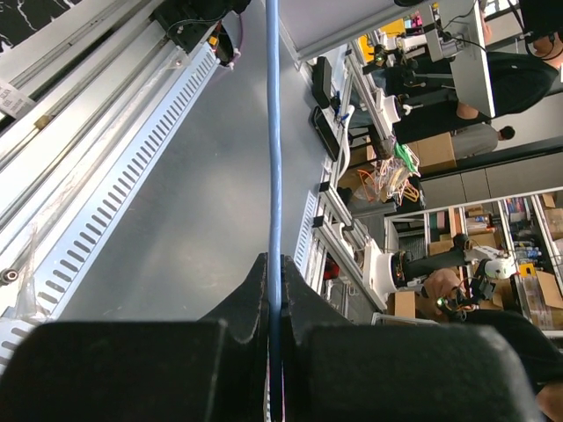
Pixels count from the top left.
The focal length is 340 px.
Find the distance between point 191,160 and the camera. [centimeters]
I'd estimate 48.5 cm.
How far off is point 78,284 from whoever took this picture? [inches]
Roughly 12.8 in from the viewpoint.
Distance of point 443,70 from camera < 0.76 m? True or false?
false
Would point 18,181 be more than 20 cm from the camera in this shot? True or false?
true
